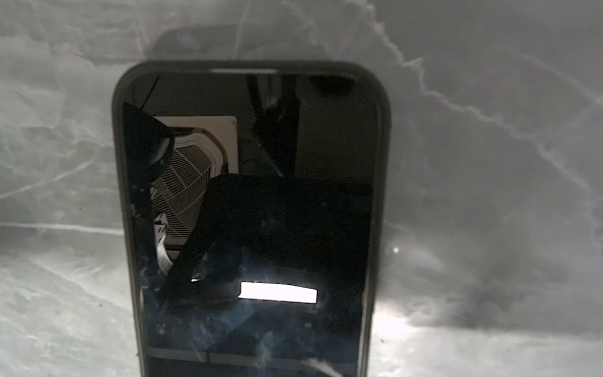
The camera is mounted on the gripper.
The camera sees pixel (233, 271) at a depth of 11.1 cm.
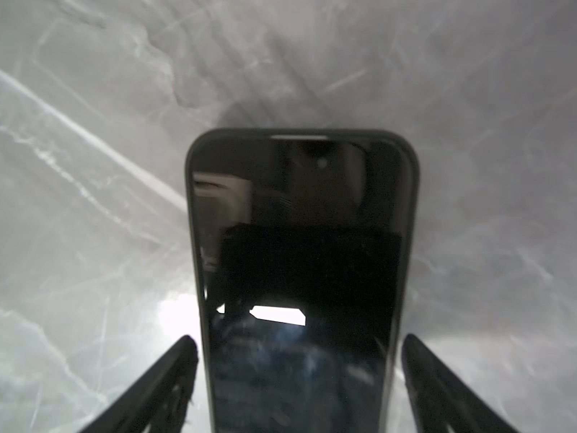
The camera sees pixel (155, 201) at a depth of 9.3 cm.
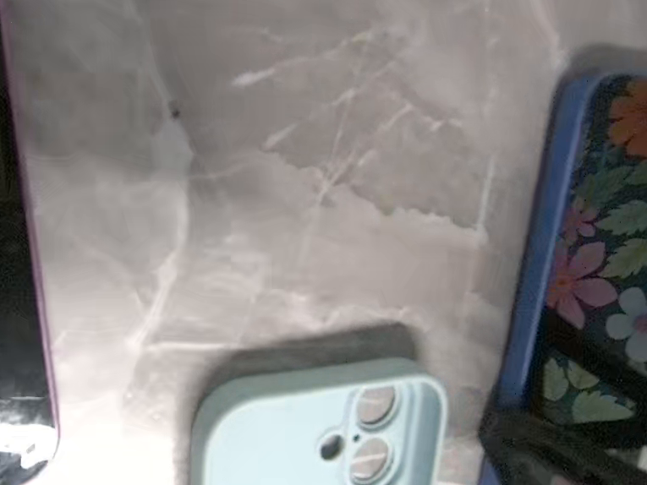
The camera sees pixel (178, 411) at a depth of 14.3 cm.
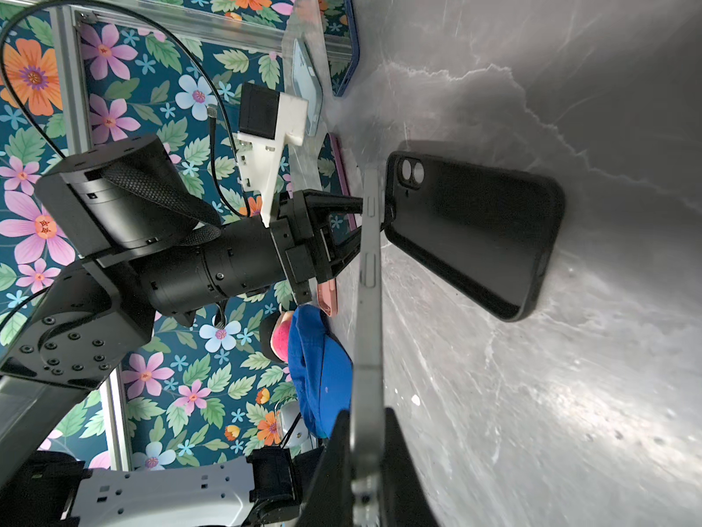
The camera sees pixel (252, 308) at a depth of 75.1 cm.
